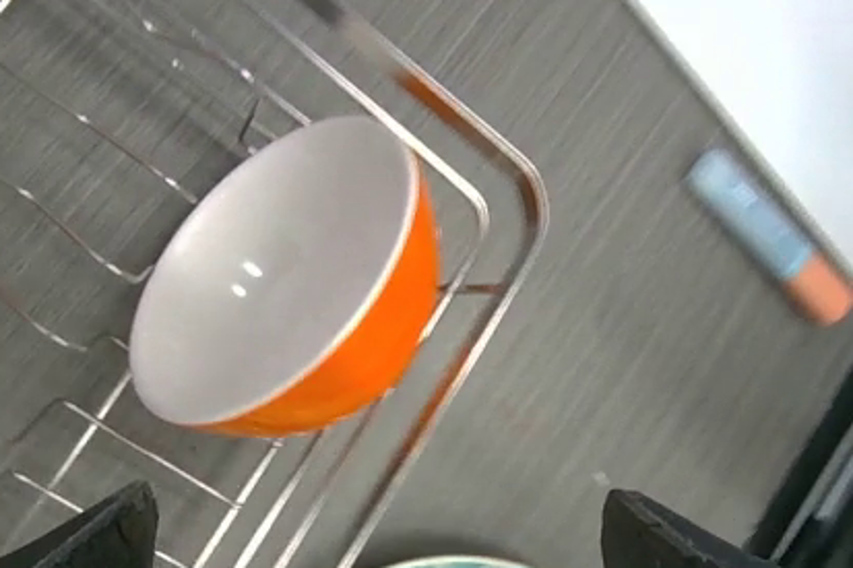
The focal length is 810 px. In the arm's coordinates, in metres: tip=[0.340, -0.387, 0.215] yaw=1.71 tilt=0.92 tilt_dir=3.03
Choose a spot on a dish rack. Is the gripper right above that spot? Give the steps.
Dish rack: at (56, 67)
Spot straight below the gripper: (240, 438)
Offset right in the picture ≈ -0.072 m
Offset up in the picture ≈ 0.146 m
Picture right, in the arm's axes = (cos(yaw), sin(yaw)) = (cos(1.71), sin(1.71)) = (-0.139, 0.990)
Picture up, in the arm's axes = (-sin(yaw), cos(yaw)) = (-0.990, -0.139)
Move = offset right × picture right + offset up × picture up = -0.072 × (-0.139, 0.990) + 0.146 × (-0.990, -0.139) = (-0.135, -0.092) m
Goal = tip + move = (0.340, -0.387) + (-0.135, -0.092) = (0.205, -0.479) m
Length of the move = √((-0.135)² + (-0.092)²) = 0.163 m
Lined up (within 0.02 m)? 0.163 ≥ 0.02, so no
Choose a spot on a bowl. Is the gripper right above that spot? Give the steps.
Bowl: at (286, 306)
Spot straight below the gripper: (240, 438)
Offset right in the picture ≈ 0.002 m
Offset up in the picture ≈ 0.046 m
Picture right, in the arm's axes = (cos(yaw), sin(yaw)) = (cos(1.71), sin(1.71)) = (-0.139, 0.990)
Picture up, in the arm's axes = (-sin(yaw), cos(yaw)) = (-0.990, -0.139)
Move = offset right × picture right + offset up × picture up = 0.002 × (-0.139, 0.990) + 0.046 × (-0.990, -0.139) = (-0.046, -0.004) m
Goal = tip + move = (0.340, -0.387) + (-0.046, -0.004) = (0.294, -0.391) m
Length of the move = √((-0.046)² + (-0.004)²) = 0.046 m
Lined up (within 0.02 m)? 0.046 ≥ 0.02, so no
